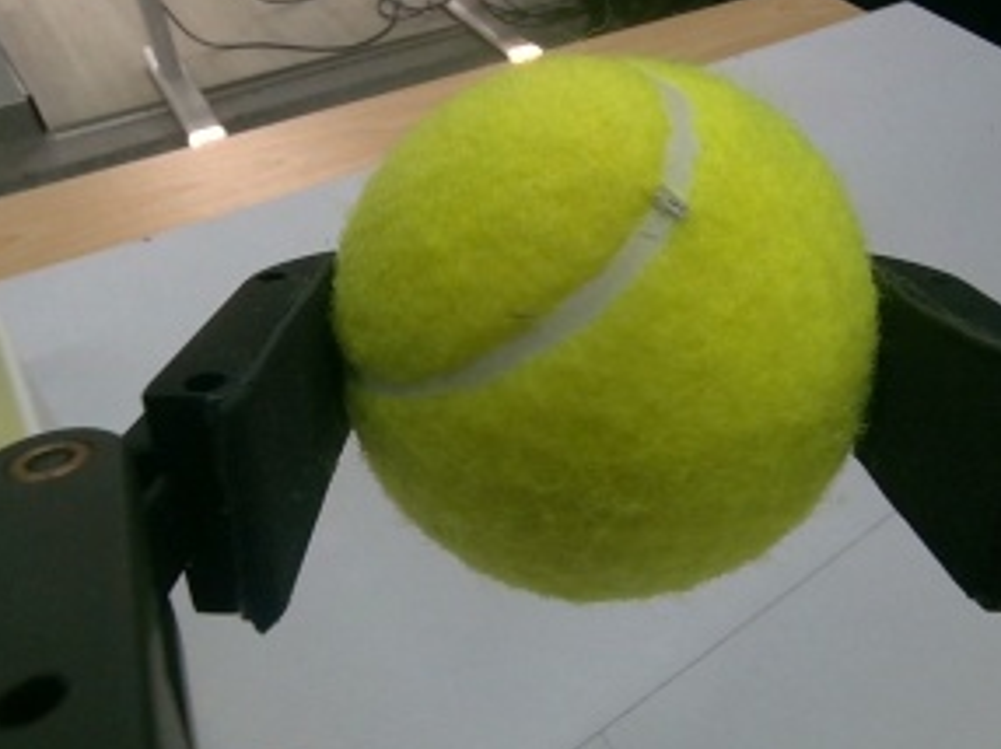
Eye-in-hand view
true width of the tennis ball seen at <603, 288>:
6.5 centimeters
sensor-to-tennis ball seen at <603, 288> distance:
7.7 centimeters
